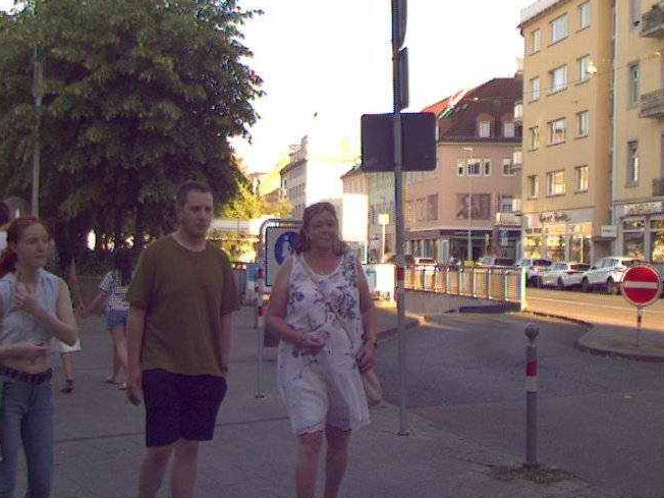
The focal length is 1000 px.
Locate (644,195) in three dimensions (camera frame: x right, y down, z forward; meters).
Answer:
(15.94, -2.65, 51.31)

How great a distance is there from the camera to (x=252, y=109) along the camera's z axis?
2173 centimetres

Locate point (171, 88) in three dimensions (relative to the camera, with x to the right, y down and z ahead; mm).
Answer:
(-3158, -3044, 19624)

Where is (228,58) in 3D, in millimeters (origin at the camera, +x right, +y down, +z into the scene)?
(-2057, -3613, 19747)

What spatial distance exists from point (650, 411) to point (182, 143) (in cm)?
1216

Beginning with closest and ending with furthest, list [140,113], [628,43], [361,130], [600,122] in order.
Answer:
1. [361,130]
2. [140,113]
3. [628,43]
4. [600,122]

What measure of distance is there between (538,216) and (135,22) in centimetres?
4948

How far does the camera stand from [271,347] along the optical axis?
209 inches

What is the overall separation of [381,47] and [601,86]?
52.9m

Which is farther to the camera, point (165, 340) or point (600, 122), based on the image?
point (600, 122)

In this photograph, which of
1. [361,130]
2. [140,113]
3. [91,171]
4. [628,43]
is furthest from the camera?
[628,43]

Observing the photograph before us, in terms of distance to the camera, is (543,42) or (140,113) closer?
(140,113)

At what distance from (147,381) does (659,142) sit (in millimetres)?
49251

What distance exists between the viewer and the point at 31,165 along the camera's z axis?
63.7ft

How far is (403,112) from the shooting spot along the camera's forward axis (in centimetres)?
793

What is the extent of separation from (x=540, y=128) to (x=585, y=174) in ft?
24.4

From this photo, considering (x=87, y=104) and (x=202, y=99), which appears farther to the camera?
(x=202, y=99)

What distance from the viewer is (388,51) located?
7.78 meters

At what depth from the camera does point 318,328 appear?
5.20 m

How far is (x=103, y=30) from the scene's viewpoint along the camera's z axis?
18.9 metres

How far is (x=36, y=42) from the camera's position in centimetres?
1928

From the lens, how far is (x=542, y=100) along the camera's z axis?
212 feet

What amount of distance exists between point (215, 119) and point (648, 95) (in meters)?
36.5
